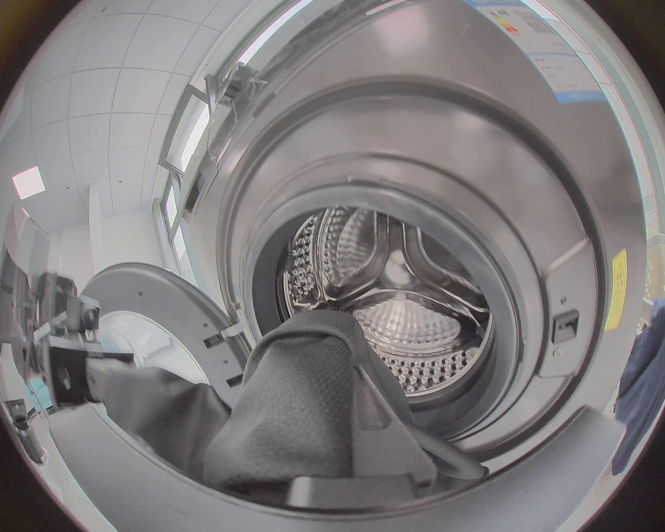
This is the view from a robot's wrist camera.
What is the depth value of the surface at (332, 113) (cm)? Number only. 11.1
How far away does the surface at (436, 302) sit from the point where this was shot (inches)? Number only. 14.8
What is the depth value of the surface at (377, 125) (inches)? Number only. 4.0
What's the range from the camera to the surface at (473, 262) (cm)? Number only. 9.0
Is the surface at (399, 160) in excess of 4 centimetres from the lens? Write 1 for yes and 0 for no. 1
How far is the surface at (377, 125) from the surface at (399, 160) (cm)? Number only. 2.9
